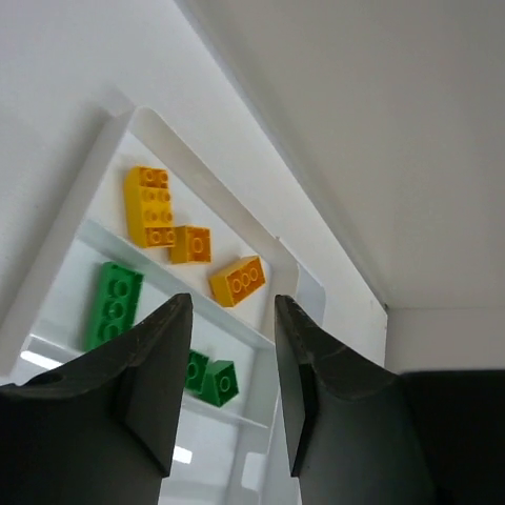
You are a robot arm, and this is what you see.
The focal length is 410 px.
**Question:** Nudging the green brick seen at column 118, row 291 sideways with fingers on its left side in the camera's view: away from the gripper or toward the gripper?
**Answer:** toward the gripper

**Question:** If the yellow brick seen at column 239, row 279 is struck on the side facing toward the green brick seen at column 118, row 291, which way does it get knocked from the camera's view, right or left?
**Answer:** right

